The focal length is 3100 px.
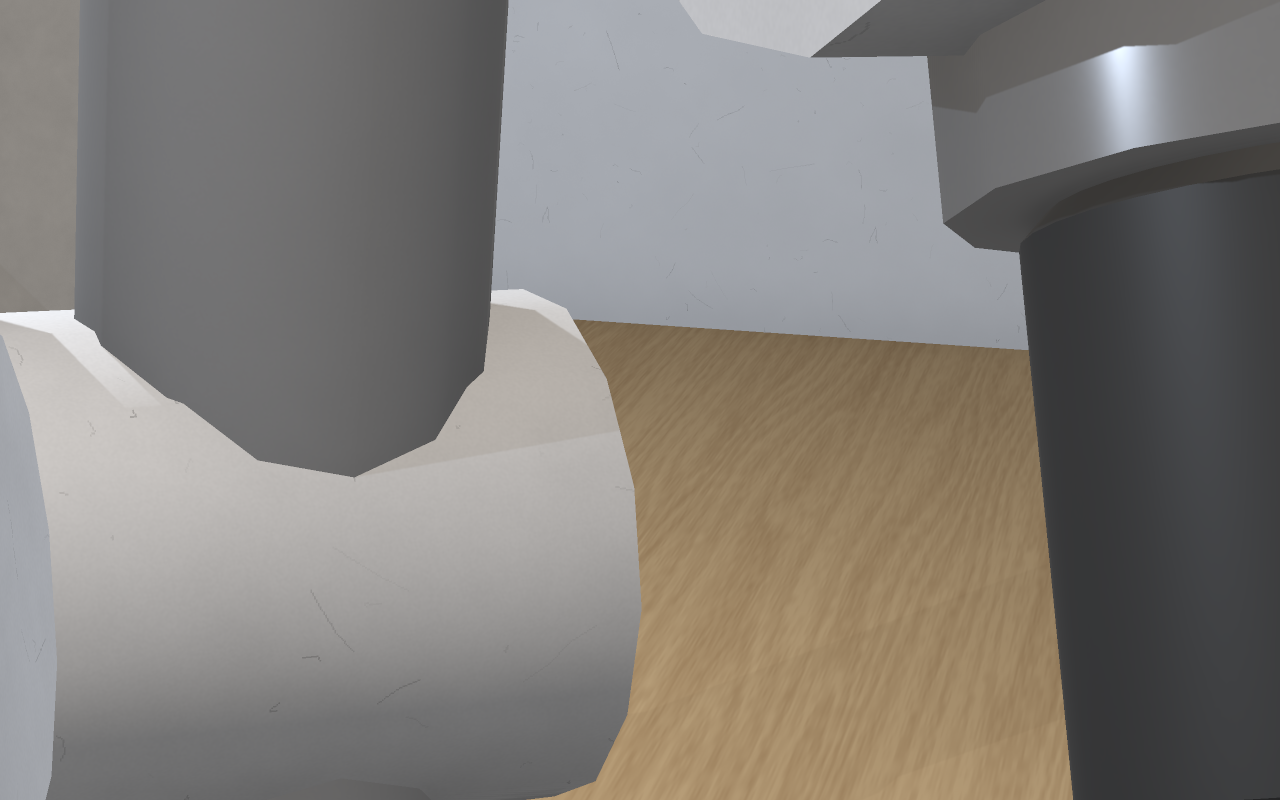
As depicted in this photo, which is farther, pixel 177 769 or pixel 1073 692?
pixel 177 769

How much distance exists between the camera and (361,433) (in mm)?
599

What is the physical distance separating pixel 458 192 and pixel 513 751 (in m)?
0.116

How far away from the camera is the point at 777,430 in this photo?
154.9 centimetres

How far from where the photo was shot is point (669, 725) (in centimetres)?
108.9

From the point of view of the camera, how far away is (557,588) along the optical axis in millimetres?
615

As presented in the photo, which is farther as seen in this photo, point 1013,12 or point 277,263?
point 277,263

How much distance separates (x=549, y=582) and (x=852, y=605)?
0.642m

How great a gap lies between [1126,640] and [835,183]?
1489 mm

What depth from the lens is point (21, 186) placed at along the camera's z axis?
2.992 metres

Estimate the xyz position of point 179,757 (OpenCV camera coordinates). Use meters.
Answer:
(-0.088, 0.068, 0.593)

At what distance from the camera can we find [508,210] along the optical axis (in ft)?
5.941

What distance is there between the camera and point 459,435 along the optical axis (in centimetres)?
61.3

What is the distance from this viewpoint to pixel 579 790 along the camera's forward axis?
102.0cm

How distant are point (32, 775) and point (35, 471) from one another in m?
0.062

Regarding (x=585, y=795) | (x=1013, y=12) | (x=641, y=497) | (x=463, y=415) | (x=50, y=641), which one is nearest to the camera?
(x=1013, y=12)

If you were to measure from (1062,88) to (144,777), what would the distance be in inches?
13.71

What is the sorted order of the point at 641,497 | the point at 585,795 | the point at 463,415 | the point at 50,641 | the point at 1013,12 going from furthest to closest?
1. the point at 641,497
2. the point at 585,795
3. the point at 463,415
4. the point at 50,641
5. the point at 1013,12

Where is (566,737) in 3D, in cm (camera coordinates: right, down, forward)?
(-1.5, 6.9, 63.1)

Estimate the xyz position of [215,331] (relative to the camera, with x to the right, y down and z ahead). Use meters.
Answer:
(-0.081, -0.013, 0.590)

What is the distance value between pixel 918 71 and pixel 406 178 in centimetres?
118.8

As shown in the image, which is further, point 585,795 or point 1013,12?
point 585,795

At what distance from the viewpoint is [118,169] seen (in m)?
0.592
